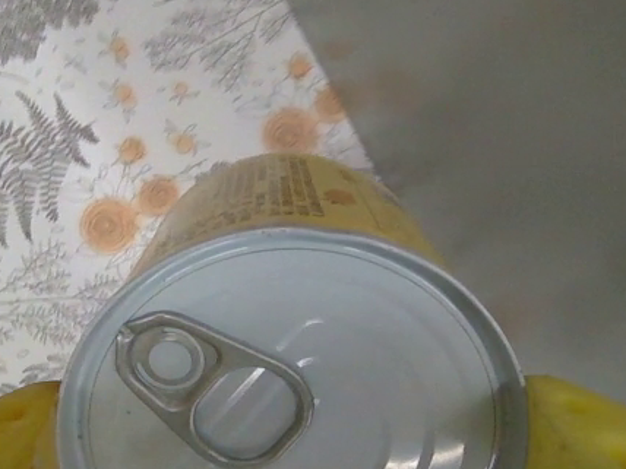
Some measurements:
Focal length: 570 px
Please tell me the depth of the yellow can at pixel [285, 392] as seen from the camera. Measure in mm. Reply in plain English.
=> Around 88 mm.
Estimate the camera's range to pixel [221, 238]. Measure in mm. Reply in plain English.
=> It's 82 mm away.
At what distance from the camera does pixel [246, 468] appear in mm? Reply in plain English.
=> Its depth is about 89 mm.
Out of pixel [201, 24] and pixel [569, 187], which one is the farther away? Reply in plain English.
=> Pixel [201, 24], I'd say.
Depth of pixel [462, 244] from the viewer in mm? Reply in plain English.
=> Roughly 328 mm from the viewpoint.
Along the viewing direction, how far away is pixel [0, 3] in mm? Reply in plain English.
=> I'd say 407 mm.
